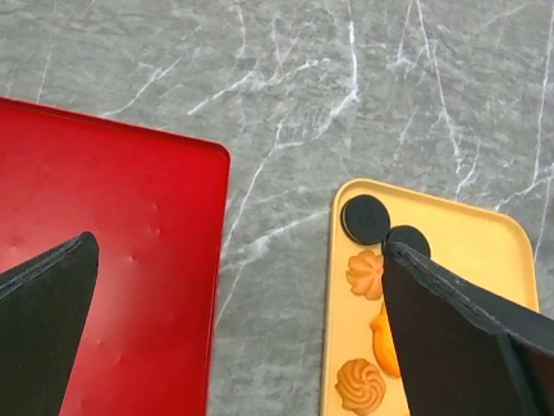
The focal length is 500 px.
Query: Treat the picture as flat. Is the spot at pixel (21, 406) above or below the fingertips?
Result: Below
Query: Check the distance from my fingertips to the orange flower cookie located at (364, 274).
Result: 29.8 cm
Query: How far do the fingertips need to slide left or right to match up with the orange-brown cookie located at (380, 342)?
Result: 10.6 cm right
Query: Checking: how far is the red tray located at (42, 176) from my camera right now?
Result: 37.9 cm
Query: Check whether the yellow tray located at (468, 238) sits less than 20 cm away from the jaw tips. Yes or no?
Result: No
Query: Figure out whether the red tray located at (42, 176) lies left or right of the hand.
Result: Left
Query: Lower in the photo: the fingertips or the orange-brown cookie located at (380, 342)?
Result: The orange-brown cookie located at (380, 342)
